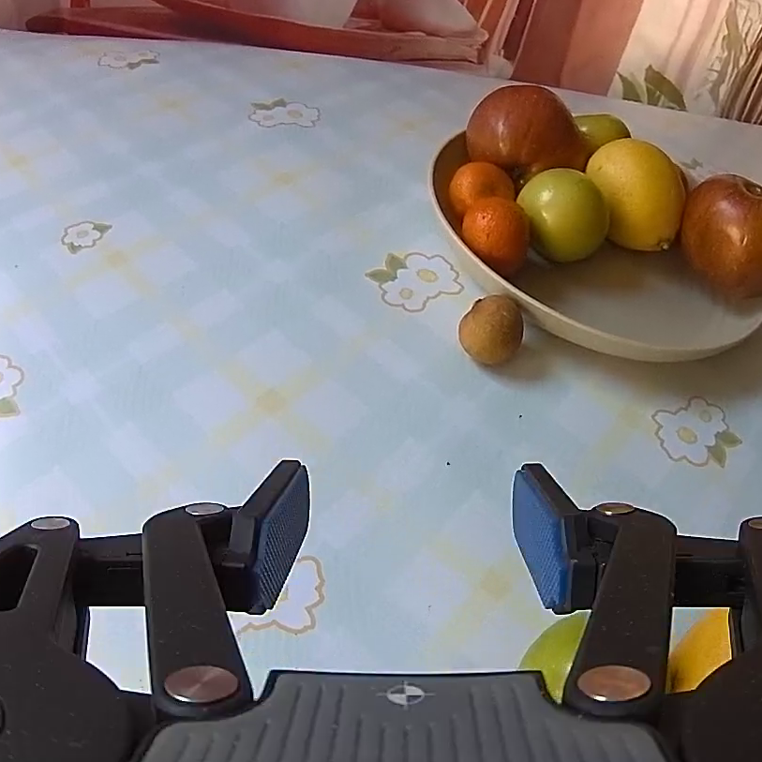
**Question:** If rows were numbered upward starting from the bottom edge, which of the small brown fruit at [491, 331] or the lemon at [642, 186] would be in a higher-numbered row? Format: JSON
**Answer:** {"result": "the lemon"}

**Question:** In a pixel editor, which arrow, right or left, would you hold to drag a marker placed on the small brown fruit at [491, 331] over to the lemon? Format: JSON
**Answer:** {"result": "right"}

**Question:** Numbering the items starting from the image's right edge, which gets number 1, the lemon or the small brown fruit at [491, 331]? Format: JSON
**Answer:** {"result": "the lemon"}

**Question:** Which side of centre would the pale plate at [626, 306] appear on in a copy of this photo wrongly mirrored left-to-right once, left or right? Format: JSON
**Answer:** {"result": "left"}

